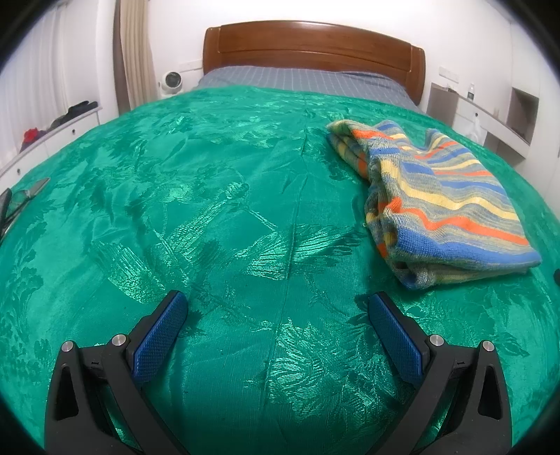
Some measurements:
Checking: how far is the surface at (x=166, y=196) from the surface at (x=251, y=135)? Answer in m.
0.144
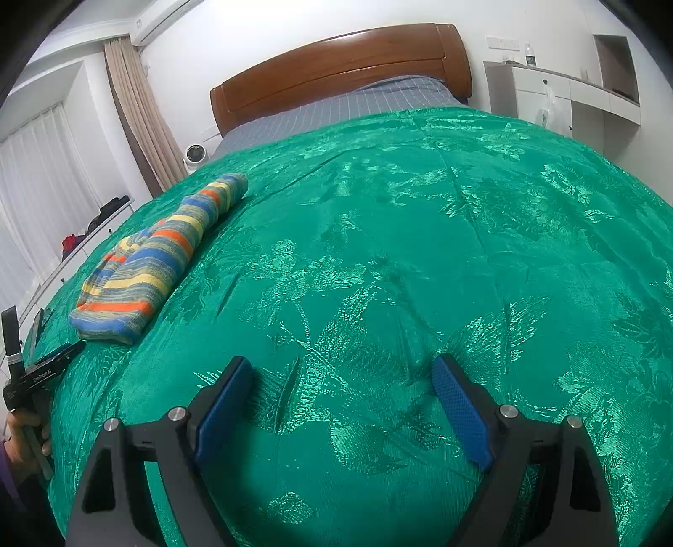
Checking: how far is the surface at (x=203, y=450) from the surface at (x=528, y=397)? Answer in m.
0.111
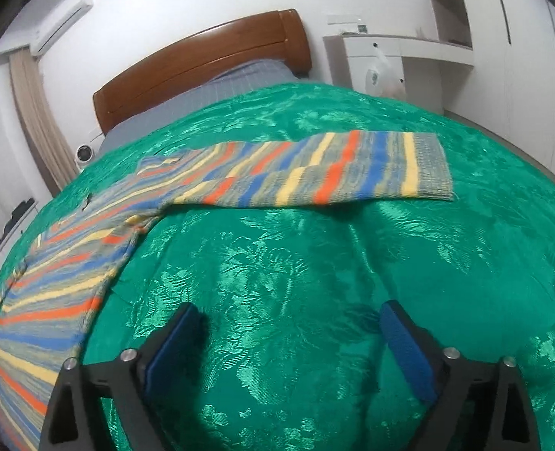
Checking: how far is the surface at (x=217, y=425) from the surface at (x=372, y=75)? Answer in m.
1.707
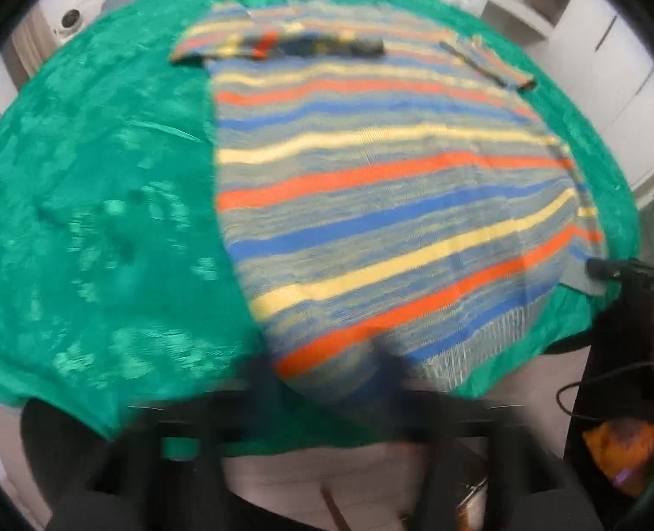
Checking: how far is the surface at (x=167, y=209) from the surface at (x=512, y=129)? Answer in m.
0.300
